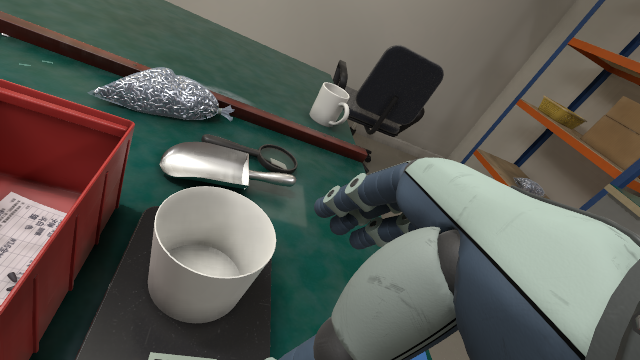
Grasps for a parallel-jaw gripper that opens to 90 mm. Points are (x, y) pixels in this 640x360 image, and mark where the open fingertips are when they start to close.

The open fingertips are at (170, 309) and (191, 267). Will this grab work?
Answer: Yes

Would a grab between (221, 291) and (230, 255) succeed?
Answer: No

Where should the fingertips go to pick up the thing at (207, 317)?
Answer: [[215, 323], [231, 268]]

